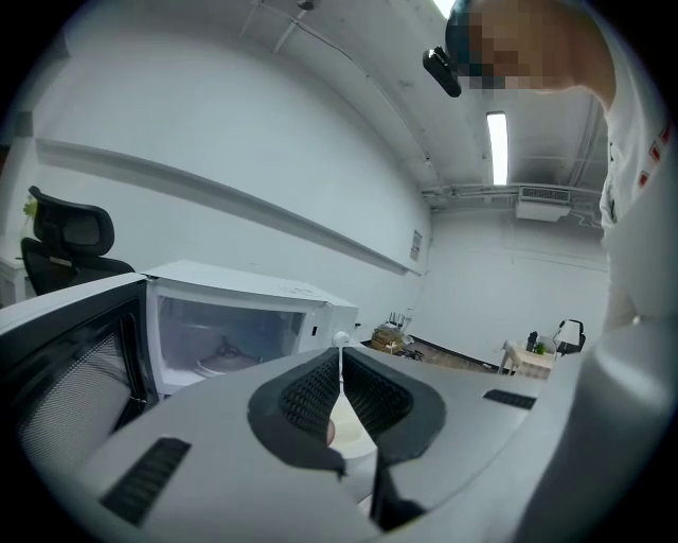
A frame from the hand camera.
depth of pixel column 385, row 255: 2.13 m
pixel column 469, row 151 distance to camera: 1.60 m
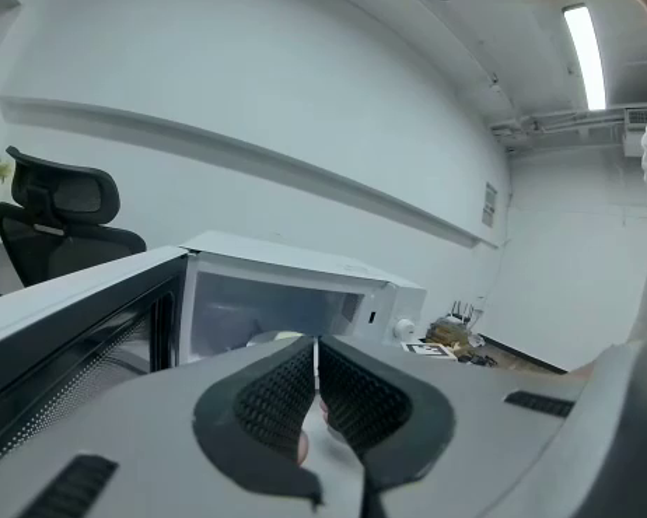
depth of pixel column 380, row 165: 1.46 m
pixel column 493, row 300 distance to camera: 2.63 m
